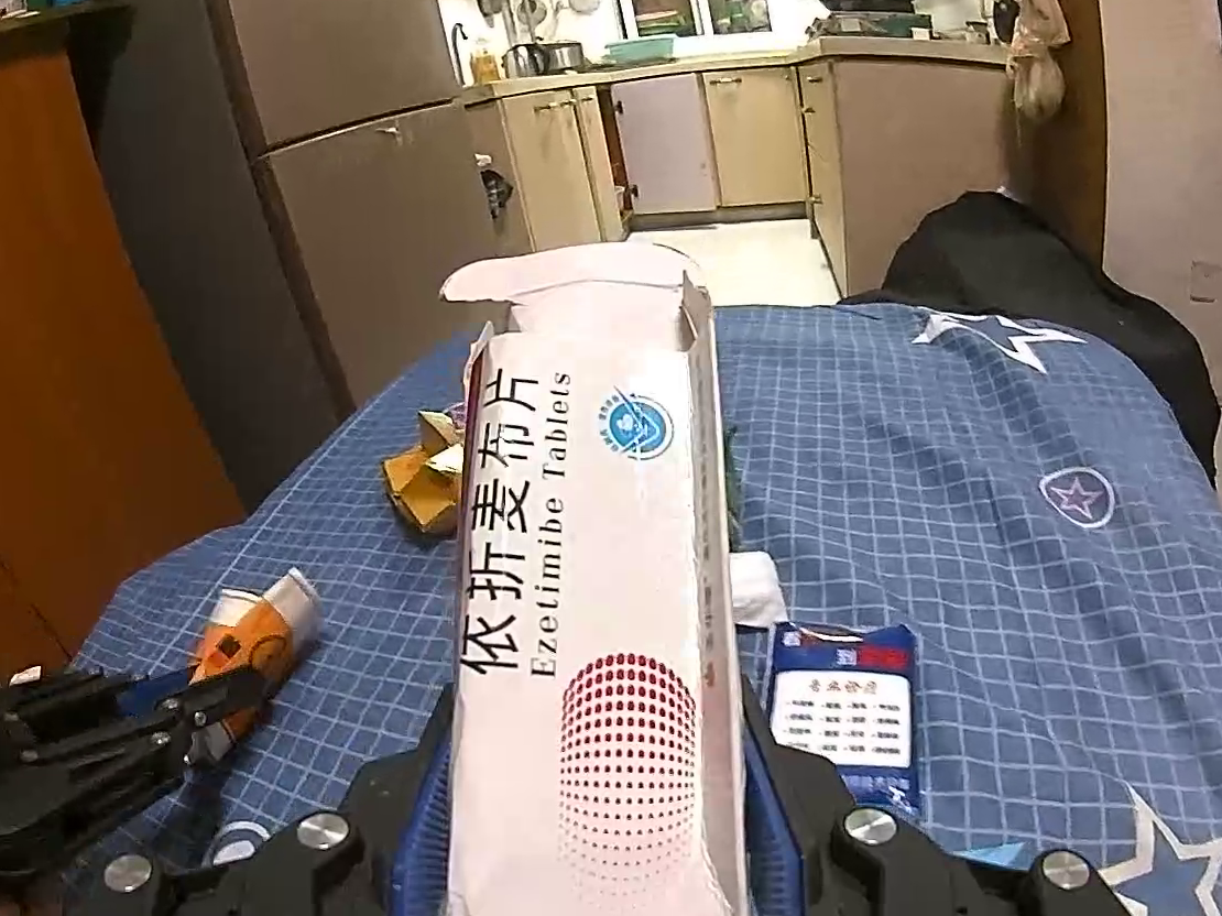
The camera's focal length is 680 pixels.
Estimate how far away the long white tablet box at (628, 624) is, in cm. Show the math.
Actual span ≈ 3.8 cm
Edges: (457, 629), (734, 621)
Apparent span = √((734 − 457)² + (629 − 621)²) = 277 px
Depth = focal length × actual span / apparent span = 680 × 3.8 / 277 = 9.3 cm
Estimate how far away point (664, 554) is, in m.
0.093
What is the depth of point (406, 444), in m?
0.434
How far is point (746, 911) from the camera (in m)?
0.078
